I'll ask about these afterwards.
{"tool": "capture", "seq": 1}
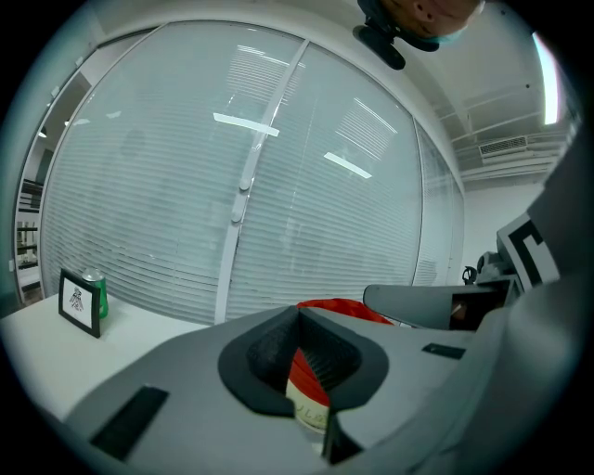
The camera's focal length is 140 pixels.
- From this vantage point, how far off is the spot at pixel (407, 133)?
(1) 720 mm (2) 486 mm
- (1)
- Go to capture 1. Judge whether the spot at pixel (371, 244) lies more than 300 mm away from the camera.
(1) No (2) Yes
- (2)
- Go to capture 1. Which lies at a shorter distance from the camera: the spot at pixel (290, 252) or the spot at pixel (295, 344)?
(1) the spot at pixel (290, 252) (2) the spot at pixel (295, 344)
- (2)
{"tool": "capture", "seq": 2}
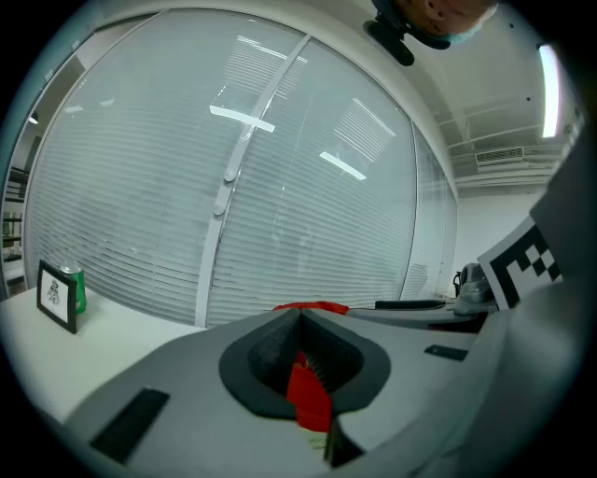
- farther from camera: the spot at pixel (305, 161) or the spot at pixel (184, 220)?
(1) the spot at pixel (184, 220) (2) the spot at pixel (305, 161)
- (2)
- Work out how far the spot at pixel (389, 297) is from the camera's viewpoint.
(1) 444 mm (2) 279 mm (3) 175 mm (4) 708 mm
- (4)
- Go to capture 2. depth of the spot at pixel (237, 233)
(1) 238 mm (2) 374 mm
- (2)
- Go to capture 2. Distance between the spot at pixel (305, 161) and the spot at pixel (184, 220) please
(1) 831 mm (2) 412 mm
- (2)
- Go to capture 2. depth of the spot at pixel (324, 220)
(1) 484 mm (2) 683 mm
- (1)
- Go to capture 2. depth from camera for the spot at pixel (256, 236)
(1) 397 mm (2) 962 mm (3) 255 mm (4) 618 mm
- (1)
